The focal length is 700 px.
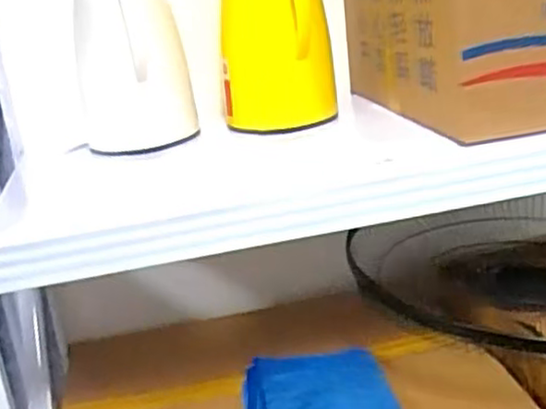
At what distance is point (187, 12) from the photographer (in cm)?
104.8

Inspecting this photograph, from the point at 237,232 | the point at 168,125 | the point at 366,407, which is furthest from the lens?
the point at 168,125

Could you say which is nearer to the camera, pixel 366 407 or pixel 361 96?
pixel 366 407

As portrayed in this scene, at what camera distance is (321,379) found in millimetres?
907

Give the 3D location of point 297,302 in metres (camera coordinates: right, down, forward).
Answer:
(0.041, 0.162, 1.174)

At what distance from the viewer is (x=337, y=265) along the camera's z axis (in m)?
1.107

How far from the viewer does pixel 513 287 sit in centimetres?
102.5

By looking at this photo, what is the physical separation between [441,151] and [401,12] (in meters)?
0.179

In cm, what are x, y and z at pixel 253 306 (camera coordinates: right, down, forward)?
(-3.3, 17.4, 119.8)

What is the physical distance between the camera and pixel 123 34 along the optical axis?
35.53 inches

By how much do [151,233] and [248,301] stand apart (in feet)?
1.714

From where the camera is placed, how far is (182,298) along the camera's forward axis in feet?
4.022

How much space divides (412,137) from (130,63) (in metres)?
0.386

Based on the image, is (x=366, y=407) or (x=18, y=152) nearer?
(x=366, y=407)

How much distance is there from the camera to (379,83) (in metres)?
1.044

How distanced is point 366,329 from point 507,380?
0.271m

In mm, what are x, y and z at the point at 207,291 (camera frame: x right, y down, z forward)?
(-113, 149, 1208)

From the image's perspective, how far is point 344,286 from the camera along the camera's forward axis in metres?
1.134

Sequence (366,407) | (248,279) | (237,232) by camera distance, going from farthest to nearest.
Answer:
(248,279) > (366,407) > (237,232)

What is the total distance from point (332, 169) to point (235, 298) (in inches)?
11.95

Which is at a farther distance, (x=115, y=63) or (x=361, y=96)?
(x=361, y=96)

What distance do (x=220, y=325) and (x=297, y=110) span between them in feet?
1.301

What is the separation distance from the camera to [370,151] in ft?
3.281
